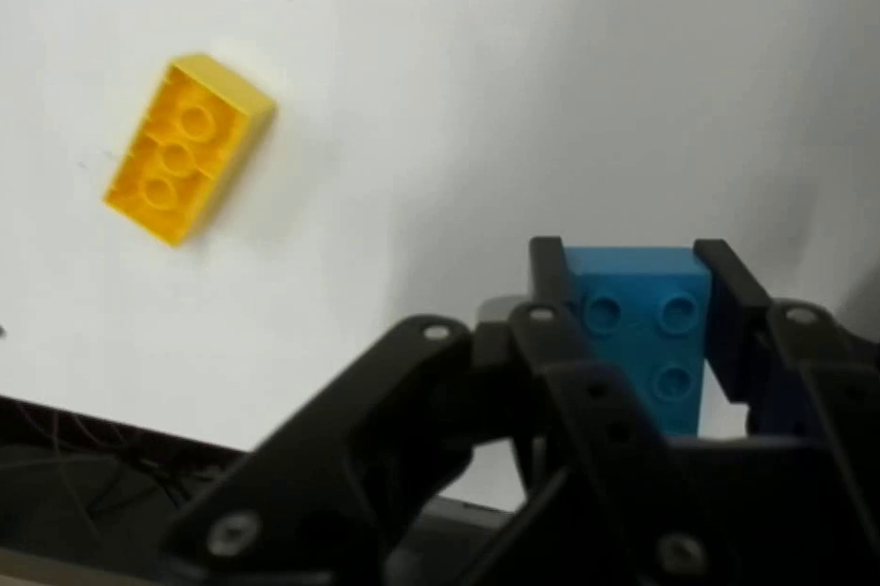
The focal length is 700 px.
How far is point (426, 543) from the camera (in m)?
1.030
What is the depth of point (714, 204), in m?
0.243
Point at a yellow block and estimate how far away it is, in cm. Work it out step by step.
Pixel: (177, 154)
Edge pixels: (138, 224), (234, 70)
Span in the image = √((234 − 138)² + (224 − 70)²) = 181 px
True span ≈ 6.6 cm
Depth = focal length × true span / span in the image = 700 × 6.6 / 181 = 25.5 cm
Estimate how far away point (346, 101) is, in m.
0.247
